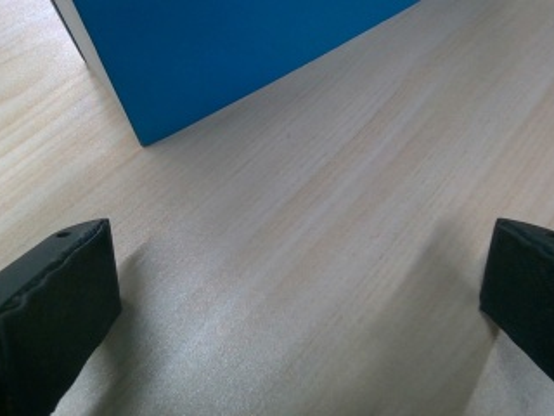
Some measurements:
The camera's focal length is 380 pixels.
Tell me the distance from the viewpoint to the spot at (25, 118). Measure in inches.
4.8
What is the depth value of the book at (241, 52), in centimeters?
11.6
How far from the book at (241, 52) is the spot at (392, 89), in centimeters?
5.5
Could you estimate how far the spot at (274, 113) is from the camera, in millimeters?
127
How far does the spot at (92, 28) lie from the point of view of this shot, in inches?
3.4
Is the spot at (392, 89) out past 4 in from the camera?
Yes
